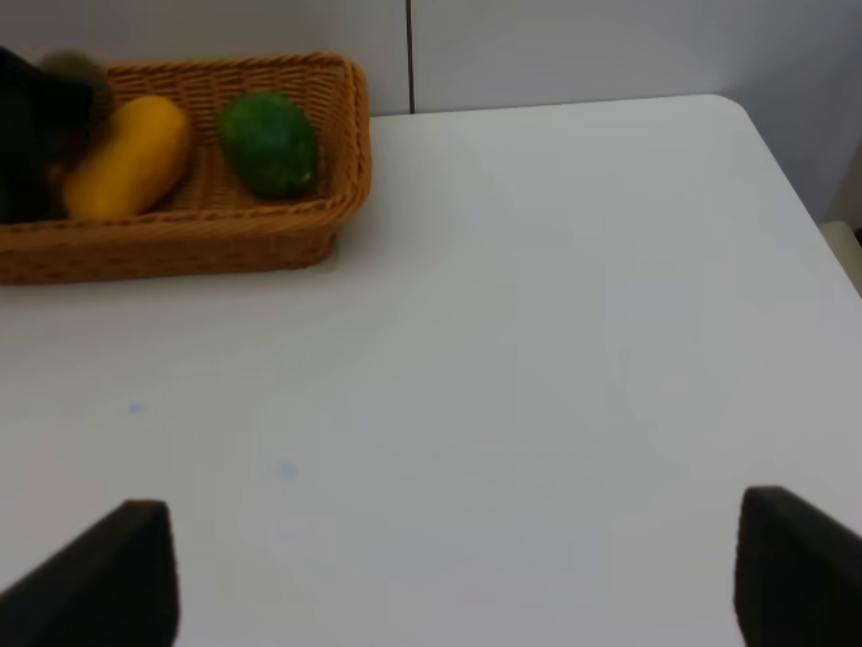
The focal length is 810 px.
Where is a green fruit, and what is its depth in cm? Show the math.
Location: (267, 138)
Endpoints: (245, 95), (296, 196)
Size in pixels = sqrt((296 - 245)^2 + (196 - 95)^2) = 113 px
True size: about 7.7 cm
Depth = focal length * true size / size in pixels = 810 * 7.7 / 113 = 55.2 cm
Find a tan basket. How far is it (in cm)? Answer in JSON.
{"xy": [210, 228], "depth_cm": 48.9}
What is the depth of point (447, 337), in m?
0.502
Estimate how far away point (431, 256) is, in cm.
55.6
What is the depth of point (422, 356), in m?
0.492
